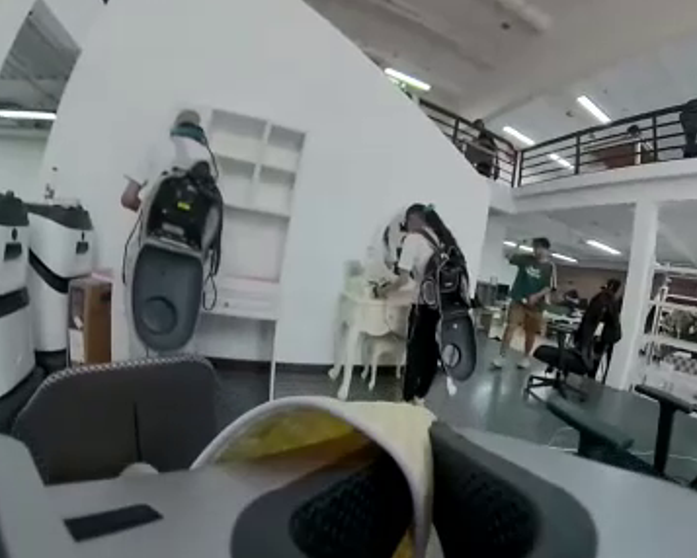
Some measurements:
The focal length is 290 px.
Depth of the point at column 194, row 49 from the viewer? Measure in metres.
1.820
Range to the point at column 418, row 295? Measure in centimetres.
180.3
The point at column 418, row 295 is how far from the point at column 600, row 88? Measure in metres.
5.745
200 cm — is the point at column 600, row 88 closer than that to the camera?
no
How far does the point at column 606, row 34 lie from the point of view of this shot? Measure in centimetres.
254.6
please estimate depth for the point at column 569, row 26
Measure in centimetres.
307.7
